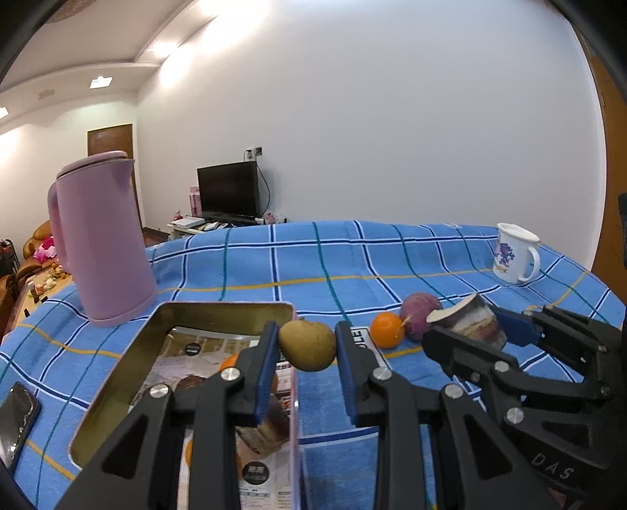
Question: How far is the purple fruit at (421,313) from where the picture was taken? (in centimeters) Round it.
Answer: 22

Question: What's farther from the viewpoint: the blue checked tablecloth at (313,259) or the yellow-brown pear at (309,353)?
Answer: blue checked tablecloth

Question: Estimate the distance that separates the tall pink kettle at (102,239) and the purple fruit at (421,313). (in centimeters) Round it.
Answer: 38

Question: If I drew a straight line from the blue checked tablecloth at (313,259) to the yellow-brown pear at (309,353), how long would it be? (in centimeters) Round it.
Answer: 29

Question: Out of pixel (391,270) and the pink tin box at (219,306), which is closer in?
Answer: pink tin box at (219,306)

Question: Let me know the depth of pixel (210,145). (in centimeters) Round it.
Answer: 197

